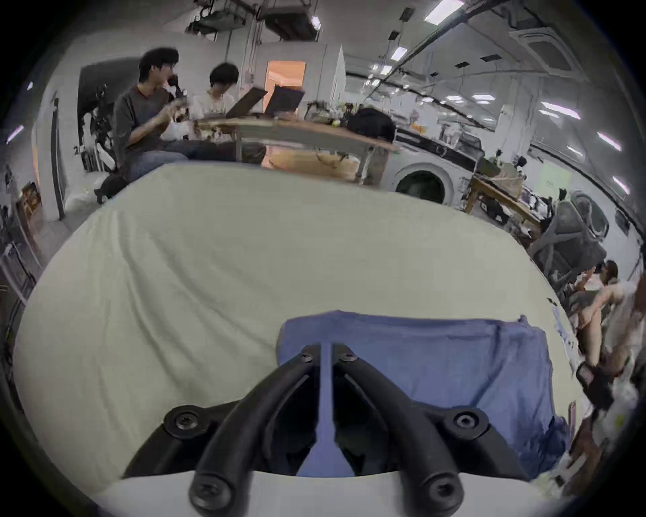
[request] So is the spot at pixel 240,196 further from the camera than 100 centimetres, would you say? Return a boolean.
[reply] false
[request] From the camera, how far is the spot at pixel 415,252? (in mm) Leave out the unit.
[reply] 427
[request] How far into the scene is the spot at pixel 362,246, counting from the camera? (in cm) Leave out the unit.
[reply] 40.1
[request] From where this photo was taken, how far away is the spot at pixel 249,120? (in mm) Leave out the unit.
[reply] 679
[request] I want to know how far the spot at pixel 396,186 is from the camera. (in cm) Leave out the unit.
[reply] 106.8
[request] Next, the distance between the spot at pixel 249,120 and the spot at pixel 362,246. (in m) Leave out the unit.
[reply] 0.784
